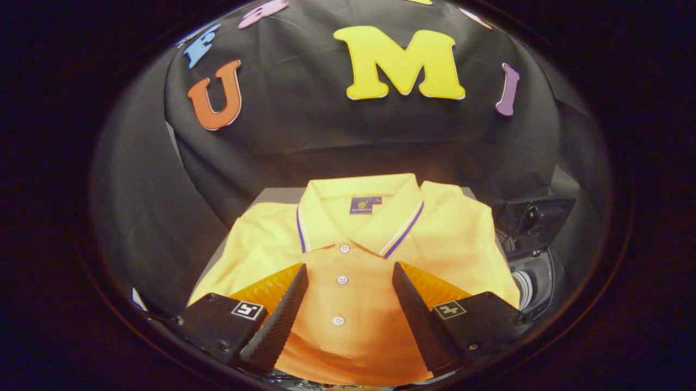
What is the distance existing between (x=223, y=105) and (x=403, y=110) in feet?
2.131

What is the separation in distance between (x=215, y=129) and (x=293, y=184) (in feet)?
1.486

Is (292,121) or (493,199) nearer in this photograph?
(292,121)

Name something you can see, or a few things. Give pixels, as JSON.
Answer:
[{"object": "grey tabletop", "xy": [277, 194]}, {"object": "folded orange-yellow polo shirt", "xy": [348, 255]}, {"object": "small dark washing machine", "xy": [530, 260]}]

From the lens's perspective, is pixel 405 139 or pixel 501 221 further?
pixel 501 221

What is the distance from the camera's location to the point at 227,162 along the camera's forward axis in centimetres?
58.8

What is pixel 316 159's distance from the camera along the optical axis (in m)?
0.595

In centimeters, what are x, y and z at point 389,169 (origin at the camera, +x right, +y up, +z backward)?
(12.9, 11.6, -61.4)

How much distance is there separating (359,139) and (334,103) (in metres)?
0.158

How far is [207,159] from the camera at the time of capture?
564 millimetres

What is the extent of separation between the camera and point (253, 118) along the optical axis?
0.477 metres

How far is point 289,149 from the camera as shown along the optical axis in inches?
22.38

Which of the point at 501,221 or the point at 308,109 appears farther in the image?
the point at 501,221

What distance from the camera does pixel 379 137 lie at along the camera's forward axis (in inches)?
20.93

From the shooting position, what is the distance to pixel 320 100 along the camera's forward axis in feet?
1.462

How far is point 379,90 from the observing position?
0.412m

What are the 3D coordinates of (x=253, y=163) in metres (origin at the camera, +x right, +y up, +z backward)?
(-0.394, 0.157, -0.602)

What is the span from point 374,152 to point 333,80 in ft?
1.016
